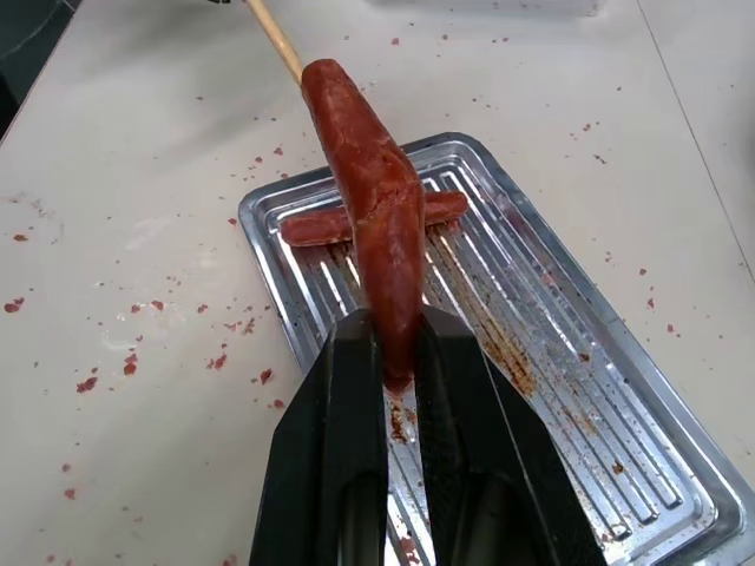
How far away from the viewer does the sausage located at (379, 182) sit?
Around 102 millimeters.
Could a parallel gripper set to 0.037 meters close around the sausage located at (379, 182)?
Yes.
